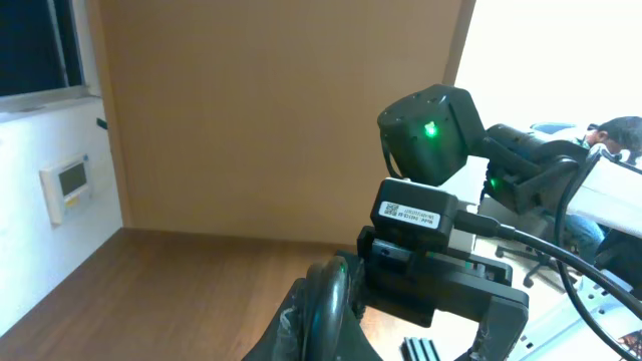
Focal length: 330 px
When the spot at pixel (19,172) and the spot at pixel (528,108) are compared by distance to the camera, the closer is the spot at pixel (19,172).
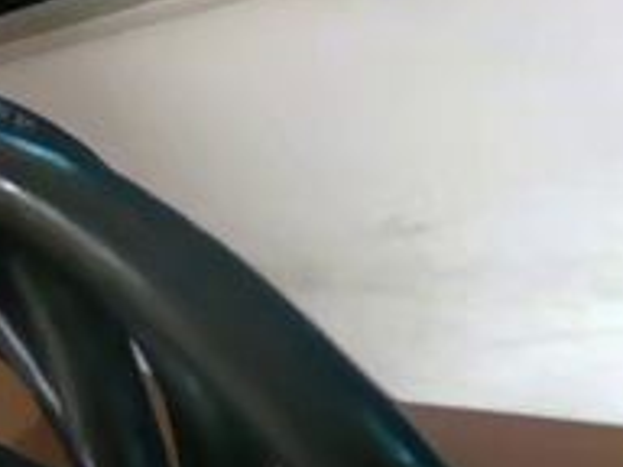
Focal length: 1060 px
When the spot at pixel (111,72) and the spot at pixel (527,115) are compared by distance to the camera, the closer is the spot at pixel (527,115).
